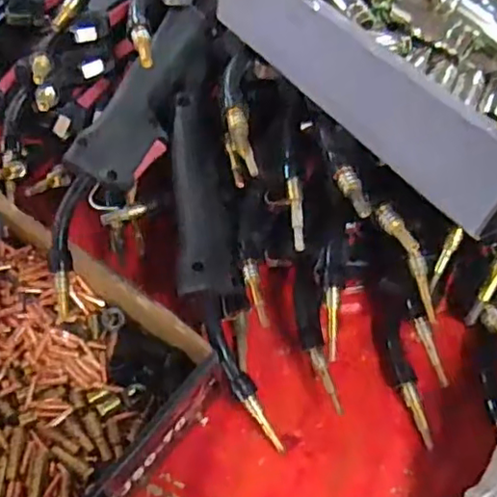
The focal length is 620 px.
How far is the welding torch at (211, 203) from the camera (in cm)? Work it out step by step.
Endpoints: (191, 7), (269, 443)
Physical size ≈ 32.2 cm
Apparent size = √((269 - 191)² + (443 - 7)²) = 443 px
Depth = focal length × physical size / apparent size = 620 × 32.2 / 443 = 45.1 cm
